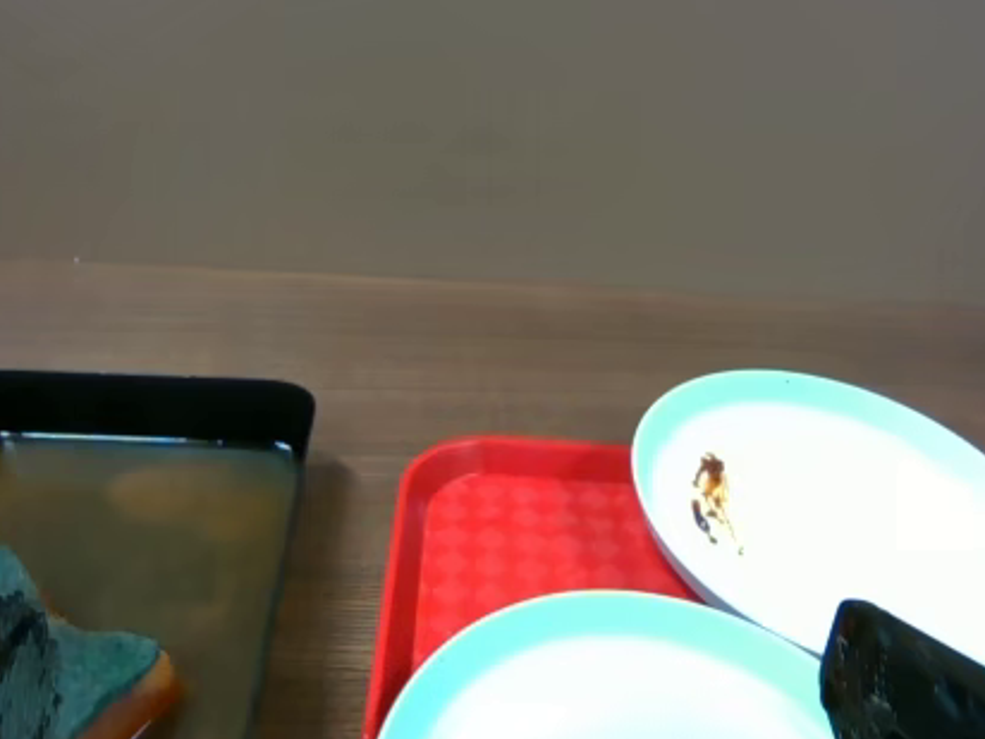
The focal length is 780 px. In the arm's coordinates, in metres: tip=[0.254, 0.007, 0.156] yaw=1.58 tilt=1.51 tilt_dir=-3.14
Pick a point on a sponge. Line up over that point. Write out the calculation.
Sponge: at (115, 680)
Going straight down, the gripper lands: below the image
Gap right in the image ≈ -0.094 m
Gap up in the image ≈ 0.099 m
Image right, in the arm's axes = (cos(yaw), sin(yaw)) = (cos(1.58), sin(1.58)) = (-0.009, 1.000)
Image up, in the arm's axes = (-sin(yaw), cos(yaw)) = (-1.000, -0.009)
Move = gap right × image right + gap up × image up = -0.094 × (-0.009, 1.000) + 0.099 × (-1.000, -0.009) = (-0.098, -0.095) m
Target = tip + move = (0.254, 0.007) + (-0.098, -0.095) = (0.156, -0.088) m
Distance to move = √((-0.098)² + (-0.095)²) = 0.136 m
Lined up already (within 0.02 m)? 0.136 ≥ 0.02, so no
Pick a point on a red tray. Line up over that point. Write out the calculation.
Red tray: at (519, 522)
Going straight down, the gripper lands: below the image
Gap right in the image ≈ 0.048 m
Gap up in the image ≈ 0.216 m
Image right, in the arm's axes = (cos(yaw), sin(yaw)) = (cos(1.58), sin(1.58)) = (-0.009, 1.000)
Image up, in the arm's axes = (-sin(yaw), cos(yaw)) = (-1.000, -0.009)
Move = gap right × image right + gap up × image up = 0.048 × (-0.009, 1.000) + 0.216 × (-1.000, -0.009) = (-0.216, 0.046) m
Target = tip + move = (0.254, 0.007) + (-0.216, 0.046) = (0.038, 0.053) m
Distance to move = √((-0.216)² + 0.046²) = 0.221 m
Lined up already (within 0.02 m)? 0.221 ≥ 0.02, so no
